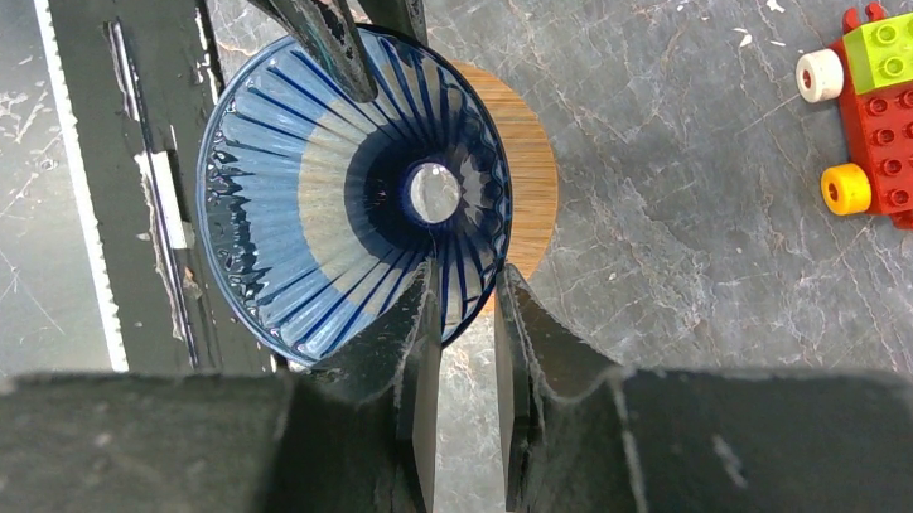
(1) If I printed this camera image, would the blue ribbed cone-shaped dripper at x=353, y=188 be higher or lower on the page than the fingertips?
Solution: higher
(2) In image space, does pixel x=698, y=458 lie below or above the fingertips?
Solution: below
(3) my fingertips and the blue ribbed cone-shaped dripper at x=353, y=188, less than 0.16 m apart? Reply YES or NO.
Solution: YES
